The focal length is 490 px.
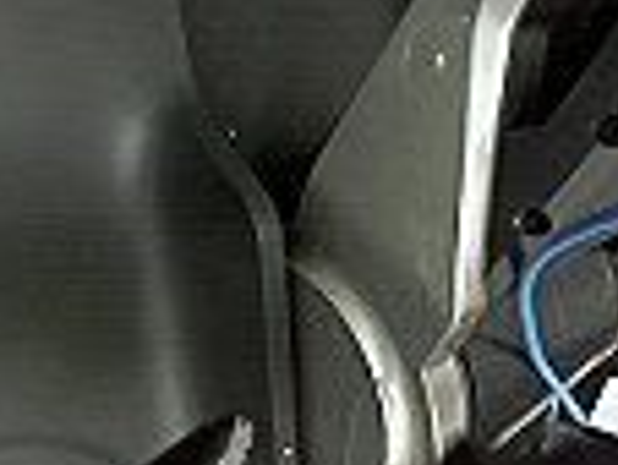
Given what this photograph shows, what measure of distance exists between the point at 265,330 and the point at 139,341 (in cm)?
5.1

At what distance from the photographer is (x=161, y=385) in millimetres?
195

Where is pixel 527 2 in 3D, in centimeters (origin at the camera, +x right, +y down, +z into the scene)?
(5.8, -6.1, 13.3)

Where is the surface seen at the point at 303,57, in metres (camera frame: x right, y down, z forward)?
(-0.003, -0.095, 0.270)

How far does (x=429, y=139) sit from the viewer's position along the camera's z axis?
0.480 feet

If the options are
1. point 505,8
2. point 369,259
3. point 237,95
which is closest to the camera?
point 505,8

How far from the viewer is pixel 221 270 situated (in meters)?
0.182

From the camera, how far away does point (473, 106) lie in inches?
5.46

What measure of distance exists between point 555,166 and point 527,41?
0.038 m

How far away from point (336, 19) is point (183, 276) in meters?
0.184

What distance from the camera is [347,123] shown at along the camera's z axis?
165 millimetres

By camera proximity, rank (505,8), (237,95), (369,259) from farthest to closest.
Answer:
(237,95), (369,259), (505,8)

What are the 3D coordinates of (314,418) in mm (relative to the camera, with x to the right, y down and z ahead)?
(2, 75, 194)

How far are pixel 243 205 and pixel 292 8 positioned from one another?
0.149m

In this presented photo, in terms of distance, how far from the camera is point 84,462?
18.1cm

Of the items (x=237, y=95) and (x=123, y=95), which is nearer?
(x=123, y=95)

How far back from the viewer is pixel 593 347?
0.230m

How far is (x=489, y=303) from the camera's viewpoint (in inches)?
5.77

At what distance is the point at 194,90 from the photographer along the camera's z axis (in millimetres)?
197

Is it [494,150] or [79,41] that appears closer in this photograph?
[494,150]

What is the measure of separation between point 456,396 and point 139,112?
0.499 ft

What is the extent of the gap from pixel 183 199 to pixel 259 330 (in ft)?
0.187
